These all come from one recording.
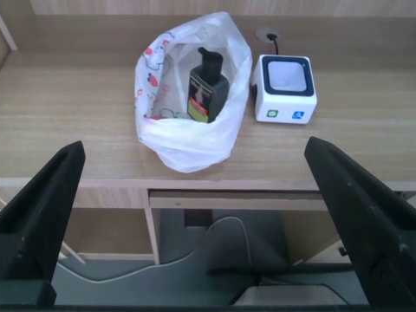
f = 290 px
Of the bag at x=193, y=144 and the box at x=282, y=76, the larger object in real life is the bag.
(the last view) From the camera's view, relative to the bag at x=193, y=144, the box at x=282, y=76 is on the right.
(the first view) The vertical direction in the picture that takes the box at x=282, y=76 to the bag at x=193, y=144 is down.
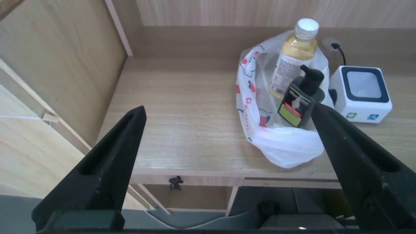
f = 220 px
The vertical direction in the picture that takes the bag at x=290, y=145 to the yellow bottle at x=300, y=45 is up.
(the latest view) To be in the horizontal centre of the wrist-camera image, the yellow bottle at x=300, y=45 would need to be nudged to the left.
